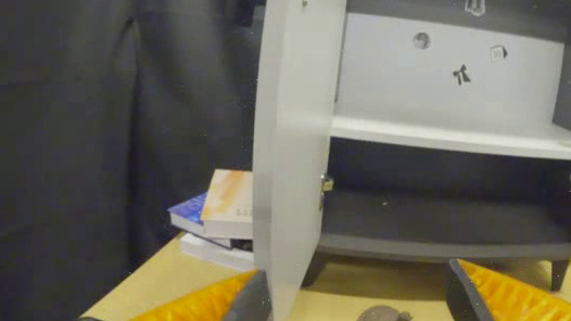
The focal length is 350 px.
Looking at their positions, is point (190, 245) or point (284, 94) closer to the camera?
point (284, 94)

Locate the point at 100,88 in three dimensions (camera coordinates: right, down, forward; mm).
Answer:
(-600, -223, 974)

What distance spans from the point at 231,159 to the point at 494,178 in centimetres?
84.1

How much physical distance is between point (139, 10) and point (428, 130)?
3.560 ft

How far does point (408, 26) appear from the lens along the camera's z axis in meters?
0.653

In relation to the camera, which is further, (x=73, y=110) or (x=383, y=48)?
(x=73, y=110)

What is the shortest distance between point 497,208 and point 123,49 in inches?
46.59

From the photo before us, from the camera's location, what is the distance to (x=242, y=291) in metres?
0.148

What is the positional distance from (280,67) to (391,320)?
426 millimetres

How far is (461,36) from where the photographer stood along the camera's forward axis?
0.632 m

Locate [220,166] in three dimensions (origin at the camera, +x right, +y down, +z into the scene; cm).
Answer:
(-22.8, 2.9, 121.2)

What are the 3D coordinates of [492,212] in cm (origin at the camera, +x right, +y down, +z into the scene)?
(38.8, 13.2, 58.1)

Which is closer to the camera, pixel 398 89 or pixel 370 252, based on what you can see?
pixel 370 252

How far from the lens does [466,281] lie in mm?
130

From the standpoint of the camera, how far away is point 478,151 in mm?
427

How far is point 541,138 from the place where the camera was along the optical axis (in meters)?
0.458

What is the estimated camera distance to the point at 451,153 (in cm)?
66.9

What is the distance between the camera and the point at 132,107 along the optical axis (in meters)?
1.135

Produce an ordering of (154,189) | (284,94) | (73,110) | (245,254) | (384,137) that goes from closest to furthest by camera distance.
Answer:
(284,94), (384,137), (245,254), (73,110), (154,189)

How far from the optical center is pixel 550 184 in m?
0.579

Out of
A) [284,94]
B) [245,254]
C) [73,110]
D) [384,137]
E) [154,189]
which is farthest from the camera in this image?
[154,189]

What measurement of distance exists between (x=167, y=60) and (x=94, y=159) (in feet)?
1.487

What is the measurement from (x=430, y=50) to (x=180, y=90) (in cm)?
82.0
